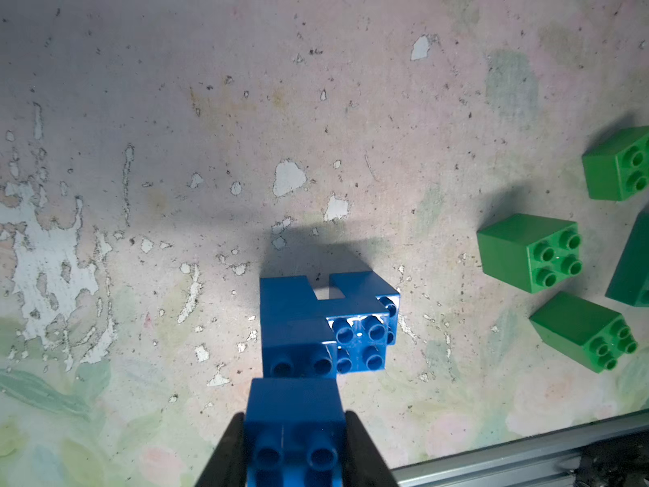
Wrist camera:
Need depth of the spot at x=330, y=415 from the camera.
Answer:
About 79 mm.
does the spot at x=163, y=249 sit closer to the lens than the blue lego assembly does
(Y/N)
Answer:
N
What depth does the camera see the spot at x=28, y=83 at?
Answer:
124 mm.
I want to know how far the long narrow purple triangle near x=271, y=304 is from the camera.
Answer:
The camera can't see the long narrow purple triangle from here.
